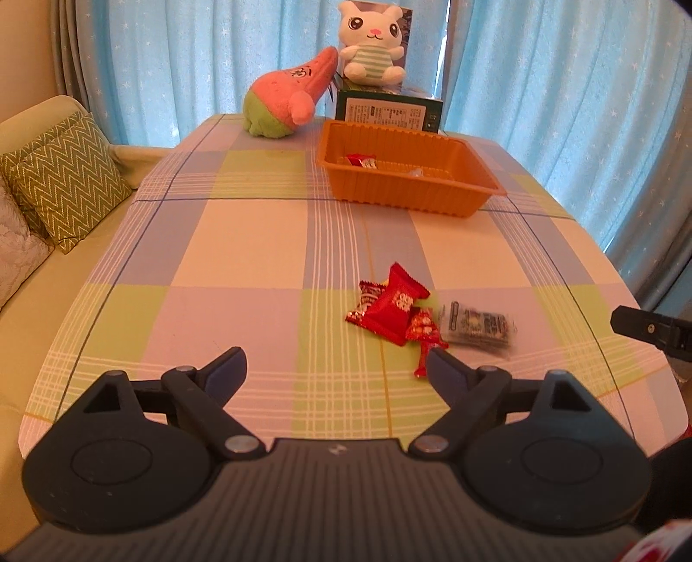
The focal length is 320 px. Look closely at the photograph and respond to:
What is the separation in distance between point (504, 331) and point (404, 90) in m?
0.497

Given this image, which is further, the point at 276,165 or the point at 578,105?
the point at 578,105

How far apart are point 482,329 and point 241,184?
1.274 ft

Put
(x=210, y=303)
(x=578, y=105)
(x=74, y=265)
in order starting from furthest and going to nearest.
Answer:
(x=74, y=265) > (x=578, y=105) > (x=210, y=303)

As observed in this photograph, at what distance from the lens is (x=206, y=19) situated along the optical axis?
0.707m

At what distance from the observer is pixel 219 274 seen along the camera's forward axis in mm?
336

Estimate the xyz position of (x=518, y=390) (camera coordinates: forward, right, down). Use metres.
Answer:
(0.082, 0.055, 0.035)

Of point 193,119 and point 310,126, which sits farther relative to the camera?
point 193,119

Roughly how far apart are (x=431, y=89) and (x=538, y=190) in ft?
1.273

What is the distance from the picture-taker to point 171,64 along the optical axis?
0.843 metres

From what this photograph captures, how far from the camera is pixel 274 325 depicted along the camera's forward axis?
0.298 metres

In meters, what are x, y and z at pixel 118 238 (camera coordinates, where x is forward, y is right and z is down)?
(0.362, -0.294, -0.048)

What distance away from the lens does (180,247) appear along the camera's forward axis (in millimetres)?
362

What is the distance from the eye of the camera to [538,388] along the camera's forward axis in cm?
8.0

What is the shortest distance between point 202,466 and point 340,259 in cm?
32.7

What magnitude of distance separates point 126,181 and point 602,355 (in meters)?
1.407

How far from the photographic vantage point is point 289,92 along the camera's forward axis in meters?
0.553

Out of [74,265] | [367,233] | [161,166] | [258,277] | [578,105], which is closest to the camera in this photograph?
[258,277]

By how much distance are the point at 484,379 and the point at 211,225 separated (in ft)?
1.259

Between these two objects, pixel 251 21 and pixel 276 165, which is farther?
pixel 251 21

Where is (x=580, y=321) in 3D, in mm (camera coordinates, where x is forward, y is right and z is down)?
(327, 313, 62)

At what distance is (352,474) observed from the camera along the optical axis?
2.02 inches

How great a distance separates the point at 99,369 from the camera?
0.233m
